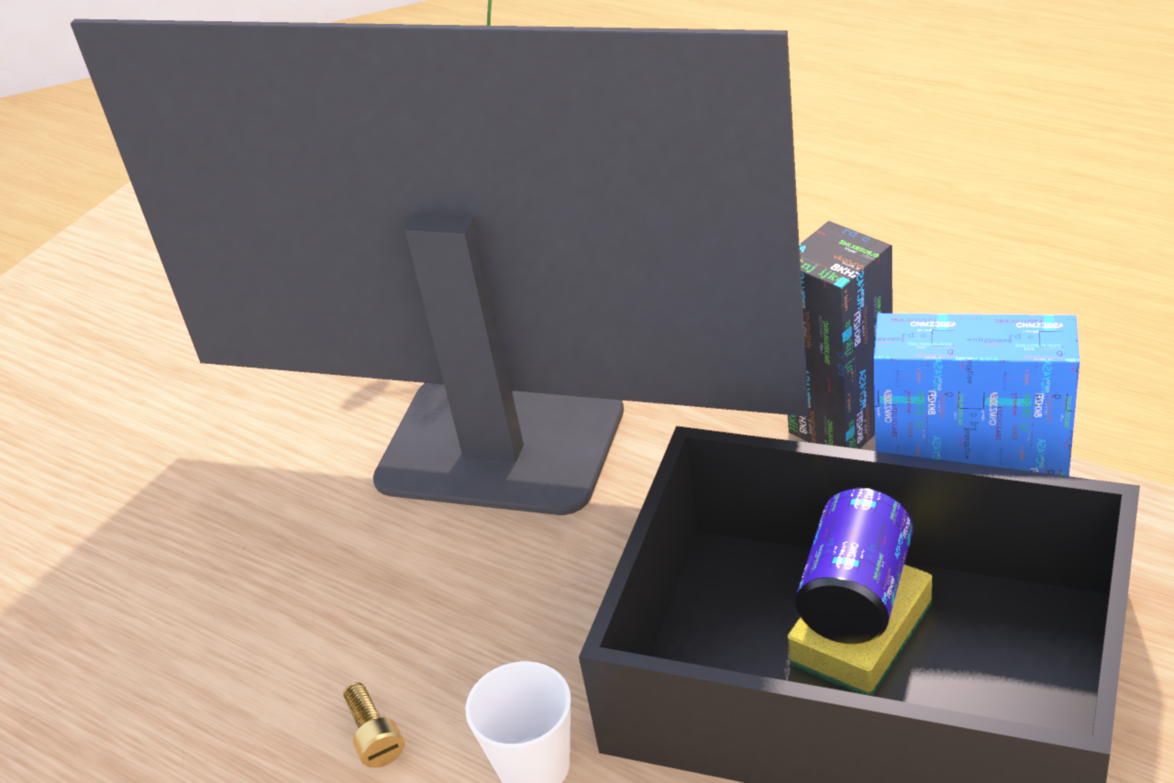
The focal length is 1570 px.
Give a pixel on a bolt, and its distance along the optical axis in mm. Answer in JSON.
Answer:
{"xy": [372, 730], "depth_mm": 1251}

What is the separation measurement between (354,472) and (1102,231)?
1.64 m

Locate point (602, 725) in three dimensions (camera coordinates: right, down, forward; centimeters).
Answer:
(1.2, 26.1, 122.4)

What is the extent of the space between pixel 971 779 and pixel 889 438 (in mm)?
322

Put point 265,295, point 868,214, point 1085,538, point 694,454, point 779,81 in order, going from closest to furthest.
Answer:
1. point 779,81
2. point 1085,538
3. point 694,454
4. point 265,295
5. point 868,214

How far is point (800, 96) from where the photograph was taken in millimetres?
3159

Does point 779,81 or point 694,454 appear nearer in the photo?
point 779,81

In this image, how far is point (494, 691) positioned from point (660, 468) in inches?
9.19

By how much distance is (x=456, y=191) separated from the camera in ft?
4.39

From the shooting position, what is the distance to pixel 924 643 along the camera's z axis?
128.7 centimetres

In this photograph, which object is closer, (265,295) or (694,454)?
(694,454)

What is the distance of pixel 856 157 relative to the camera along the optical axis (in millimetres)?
2969

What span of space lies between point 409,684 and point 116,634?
0.29m

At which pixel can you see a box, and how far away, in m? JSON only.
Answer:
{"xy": [978, 388], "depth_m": 1.281}

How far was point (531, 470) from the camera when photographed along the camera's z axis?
58.88 inches

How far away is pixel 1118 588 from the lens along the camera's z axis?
1.16 m

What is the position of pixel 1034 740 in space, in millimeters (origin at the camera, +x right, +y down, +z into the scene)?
(304, 237, 1066)

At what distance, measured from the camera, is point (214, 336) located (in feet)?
5.07

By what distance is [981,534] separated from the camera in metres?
1.30
